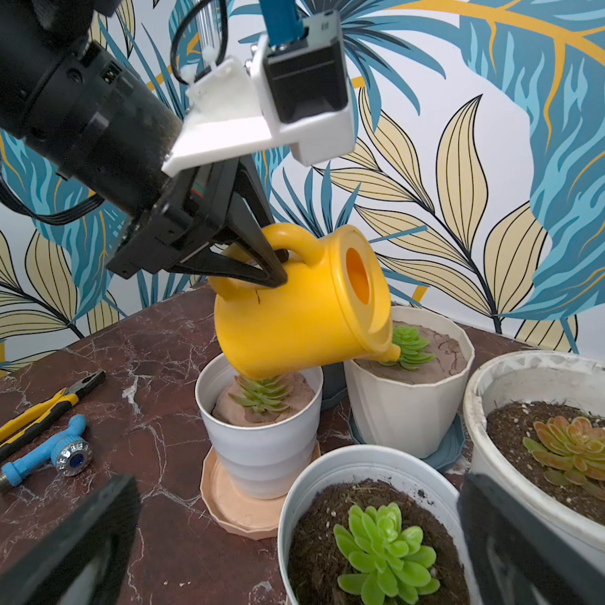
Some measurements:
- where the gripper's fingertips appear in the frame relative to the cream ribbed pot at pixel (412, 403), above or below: below
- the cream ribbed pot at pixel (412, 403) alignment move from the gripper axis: right: 4 inches, down: 5 inches
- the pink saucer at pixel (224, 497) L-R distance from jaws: left: 3 inches
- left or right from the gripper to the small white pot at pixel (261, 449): left
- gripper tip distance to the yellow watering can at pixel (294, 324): 6 inches
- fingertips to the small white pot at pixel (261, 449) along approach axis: 6 inches
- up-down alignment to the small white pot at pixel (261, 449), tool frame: down: 6 inches
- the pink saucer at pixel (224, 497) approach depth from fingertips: 7 inches
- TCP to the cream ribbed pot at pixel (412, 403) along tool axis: 7 inches
